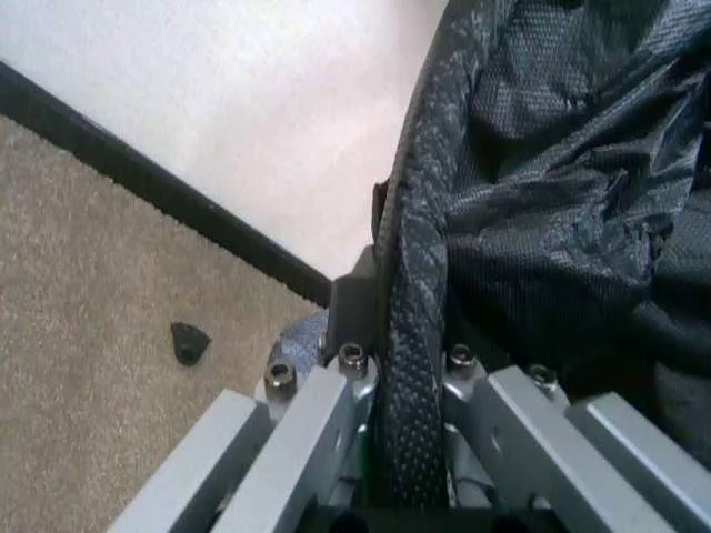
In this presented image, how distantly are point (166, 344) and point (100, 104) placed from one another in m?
0.208

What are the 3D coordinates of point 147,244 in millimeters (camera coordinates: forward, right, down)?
(444, -256, -23)

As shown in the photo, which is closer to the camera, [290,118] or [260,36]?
[260,36]

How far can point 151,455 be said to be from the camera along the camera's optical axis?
15.00 inches

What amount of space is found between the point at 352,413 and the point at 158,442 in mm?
388

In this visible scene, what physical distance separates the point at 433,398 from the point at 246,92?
1.133ft

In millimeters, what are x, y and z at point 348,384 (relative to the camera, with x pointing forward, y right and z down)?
(84, -1, 20)

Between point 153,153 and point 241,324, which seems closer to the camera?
point 153,153

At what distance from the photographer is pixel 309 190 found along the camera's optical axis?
458 mm

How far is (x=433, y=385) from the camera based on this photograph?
90 millimetres

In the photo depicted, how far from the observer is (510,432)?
74 mm

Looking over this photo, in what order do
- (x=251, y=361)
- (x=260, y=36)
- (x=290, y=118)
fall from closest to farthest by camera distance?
(x=260, y=36)
(x=290, y=118)
(x=251, y=361)

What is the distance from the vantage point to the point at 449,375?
0.309 ft

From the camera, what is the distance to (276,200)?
467mm

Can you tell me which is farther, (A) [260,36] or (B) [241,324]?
(B) [241,324]

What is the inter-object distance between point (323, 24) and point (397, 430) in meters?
0.308

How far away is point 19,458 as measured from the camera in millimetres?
310

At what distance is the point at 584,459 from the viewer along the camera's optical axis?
0.063 m

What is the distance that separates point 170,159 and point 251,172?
0.307ft

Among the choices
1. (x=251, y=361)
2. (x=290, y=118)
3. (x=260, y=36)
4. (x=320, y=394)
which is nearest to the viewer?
(x=320, y=394)

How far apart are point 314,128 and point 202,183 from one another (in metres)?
0.158

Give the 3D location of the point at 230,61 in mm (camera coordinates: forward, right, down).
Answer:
(346, -119, -150)

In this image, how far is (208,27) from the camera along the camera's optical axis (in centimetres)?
32.4
